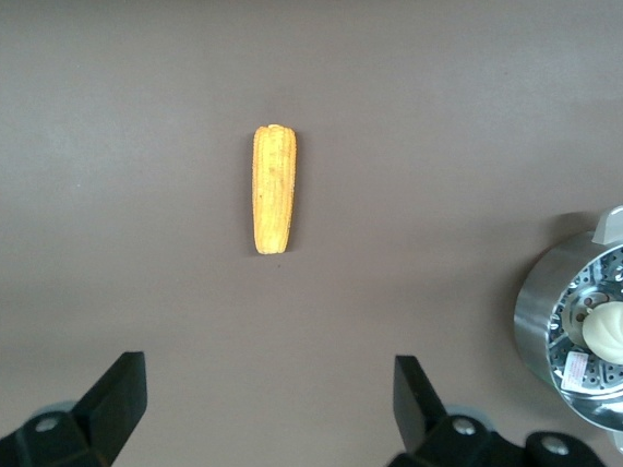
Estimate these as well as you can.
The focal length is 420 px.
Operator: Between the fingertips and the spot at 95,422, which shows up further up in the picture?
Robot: In the picture, the fingertips appear further up.
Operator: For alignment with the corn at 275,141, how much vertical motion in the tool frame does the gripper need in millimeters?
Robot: Move 102 millimetres up.
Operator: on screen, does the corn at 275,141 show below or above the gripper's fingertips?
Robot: In the photo, the corn at 275,141 is above the gripper's fingertips.
